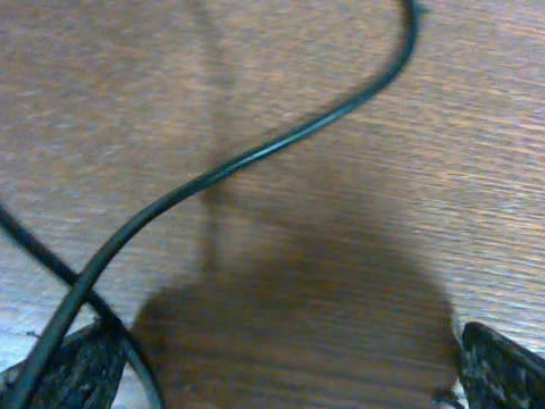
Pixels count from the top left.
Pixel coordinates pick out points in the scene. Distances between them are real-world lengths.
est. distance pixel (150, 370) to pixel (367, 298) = 6.2 centimeters
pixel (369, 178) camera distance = 10.5 centimeters
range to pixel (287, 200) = 10.6 centimeters
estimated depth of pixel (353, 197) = 10.4 centimeters
